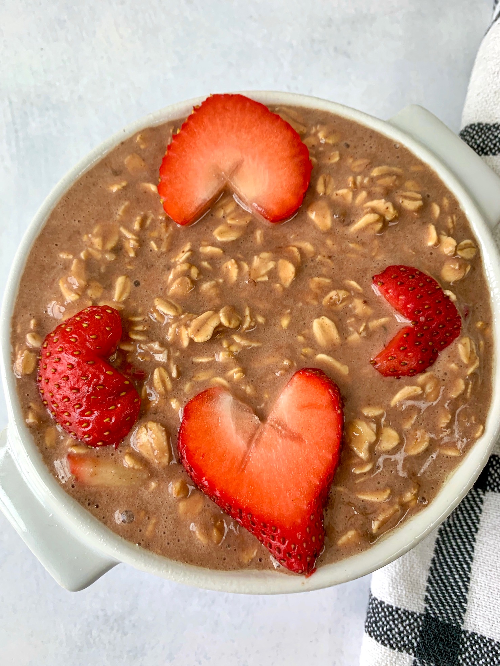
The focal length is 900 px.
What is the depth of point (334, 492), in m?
0.217
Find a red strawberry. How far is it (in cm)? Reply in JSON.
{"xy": [269, 462], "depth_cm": 21.2}
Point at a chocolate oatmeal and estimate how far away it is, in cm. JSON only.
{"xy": [262, 333], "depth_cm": 22.0}
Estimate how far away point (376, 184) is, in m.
0.226
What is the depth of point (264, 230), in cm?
22.5
